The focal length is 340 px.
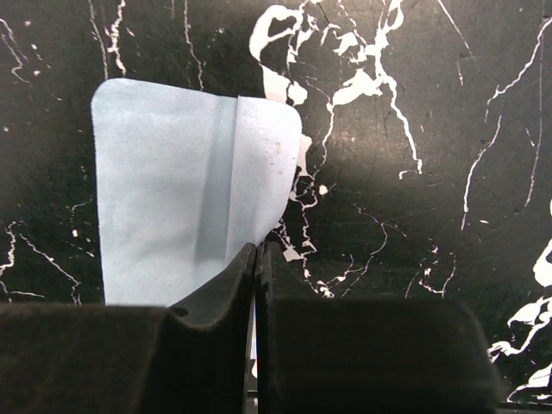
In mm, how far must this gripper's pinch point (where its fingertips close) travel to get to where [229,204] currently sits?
24

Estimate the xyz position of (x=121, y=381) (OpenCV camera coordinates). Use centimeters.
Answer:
(-1.4, 1.5, 2.9)

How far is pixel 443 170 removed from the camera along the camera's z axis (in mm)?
148

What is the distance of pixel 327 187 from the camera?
15.2 centimetres

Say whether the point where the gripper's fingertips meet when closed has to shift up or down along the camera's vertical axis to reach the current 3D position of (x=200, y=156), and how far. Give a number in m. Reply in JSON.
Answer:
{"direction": "up", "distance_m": 0.040}

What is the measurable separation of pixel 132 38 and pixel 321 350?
13.3 centimetres

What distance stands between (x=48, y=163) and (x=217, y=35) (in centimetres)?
9.2

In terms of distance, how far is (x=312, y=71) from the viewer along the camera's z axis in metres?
0.129

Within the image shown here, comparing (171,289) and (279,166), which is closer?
(279,166)

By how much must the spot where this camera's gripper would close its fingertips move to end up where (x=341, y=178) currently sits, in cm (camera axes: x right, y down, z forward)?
(3.6, -3.1, 0.0)

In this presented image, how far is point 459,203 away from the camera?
0.511ft

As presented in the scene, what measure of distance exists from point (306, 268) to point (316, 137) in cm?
6.8

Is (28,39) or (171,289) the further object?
(171,289)

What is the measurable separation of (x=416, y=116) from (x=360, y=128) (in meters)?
0.023

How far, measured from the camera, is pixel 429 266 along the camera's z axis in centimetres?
17.2

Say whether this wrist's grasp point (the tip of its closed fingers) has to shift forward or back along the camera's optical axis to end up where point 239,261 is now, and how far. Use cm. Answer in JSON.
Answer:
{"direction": "back", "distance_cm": 3.2}

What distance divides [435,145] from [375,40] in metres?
0.050

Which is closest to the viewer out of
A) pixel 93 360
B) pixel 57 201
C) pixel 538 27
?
pixel 93 360

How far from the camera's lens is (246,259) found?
121 mm

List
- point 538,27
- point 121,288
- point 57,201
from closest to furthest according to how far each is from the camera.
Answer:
point 538,27, point 57,201, point 121,288

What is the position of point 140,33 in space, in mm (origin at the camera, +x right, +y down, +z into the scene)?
(-50, -65, 123)

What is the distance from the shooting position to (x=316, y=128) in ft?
0.457

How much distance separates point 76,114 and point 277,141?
0.271 feet

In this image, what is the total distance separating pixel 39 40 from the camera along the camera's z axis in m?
0.124

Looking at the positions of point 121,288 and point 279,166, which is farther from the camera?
point 121,288

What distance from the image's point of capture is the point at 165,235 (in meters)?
0.163

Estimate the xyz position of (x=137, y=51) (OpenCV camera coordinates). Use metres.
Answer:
(-0.052, -0.059, 0.126)
